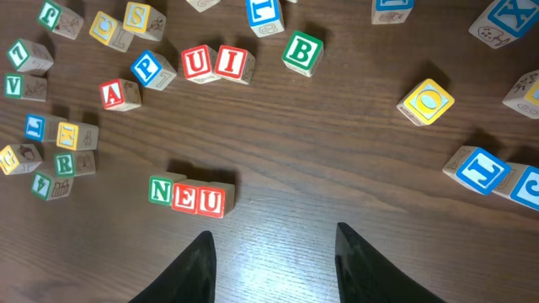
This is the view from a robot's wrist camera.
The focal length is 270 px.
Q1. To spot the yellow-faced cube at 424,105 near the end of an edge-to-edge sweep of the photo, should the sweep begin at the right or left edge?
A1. left

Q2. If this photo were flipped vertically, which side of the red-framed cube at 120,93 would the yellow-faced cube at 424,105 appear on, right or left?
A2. right

